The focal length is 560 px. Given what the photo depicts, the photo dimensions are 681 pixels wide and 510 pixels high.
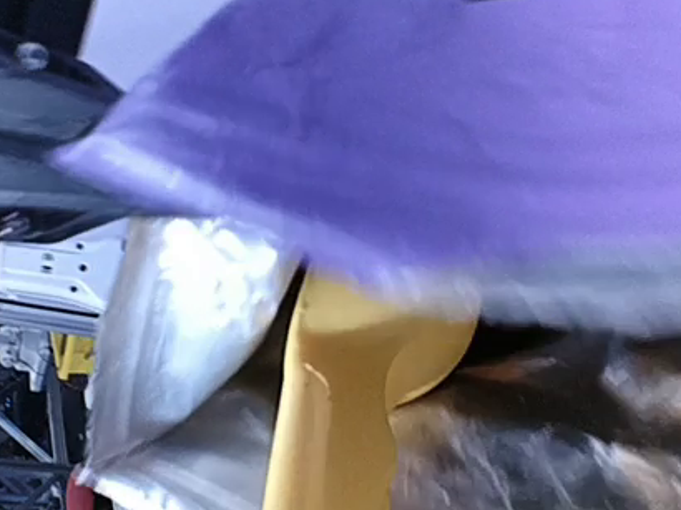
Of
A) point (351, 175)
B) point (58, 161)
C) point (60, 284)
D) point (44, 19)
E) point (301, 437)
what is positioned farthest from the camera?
point (60, 284)

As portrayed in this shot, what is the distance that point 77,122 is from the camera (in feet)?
0.224

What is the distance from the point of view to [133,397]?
0.123 meters

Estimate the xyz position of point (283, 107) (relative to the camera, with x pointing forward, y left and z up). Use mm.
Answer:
(51, 5, 14)

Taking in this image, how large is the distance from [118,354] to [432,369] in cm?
7.1

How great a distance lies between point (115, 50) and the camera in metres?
0.534

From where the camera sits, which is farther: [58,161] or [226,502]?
[226,502]

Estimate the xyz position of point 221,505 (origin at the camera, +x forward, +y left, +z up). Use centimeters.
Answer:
(12.1, 2.7, -5.8)

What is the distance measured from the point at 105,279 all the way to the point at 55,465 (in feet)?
11.288

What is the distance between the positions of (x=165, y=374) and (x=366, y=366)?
1.84 inches

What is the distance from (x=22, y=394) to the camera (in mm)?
3550

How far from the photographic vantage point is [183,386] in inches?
4.91

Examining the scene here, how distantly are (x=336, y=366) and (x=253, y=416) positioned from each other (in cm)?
4.3

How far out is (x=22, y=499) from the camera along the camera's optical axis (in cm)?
296.8

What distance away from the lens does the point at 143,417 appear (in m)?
0.126

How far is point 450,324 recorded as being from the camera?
12.9 cm

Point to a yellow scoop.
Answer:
(331,479)

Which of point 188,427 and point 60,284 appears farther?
point 60,284
